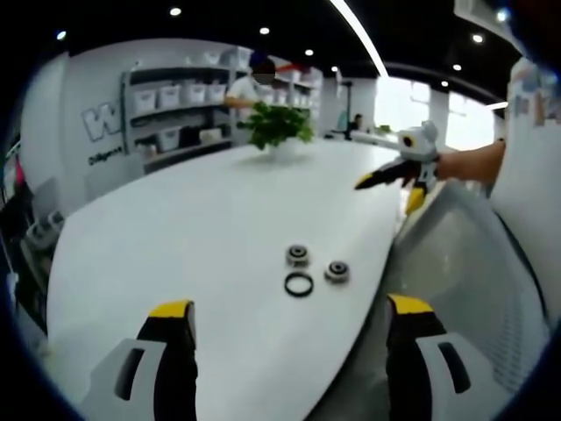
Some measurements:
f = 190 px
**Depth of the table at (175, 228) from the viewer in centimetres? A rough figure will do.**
About 40 cm from the camera.

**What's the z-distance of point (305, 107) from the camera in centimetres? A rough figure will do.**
The camera is 360 cm from point (305, 107).

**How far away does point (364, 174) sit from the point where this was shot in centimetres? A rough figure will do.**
Its depth is about 79 cm.

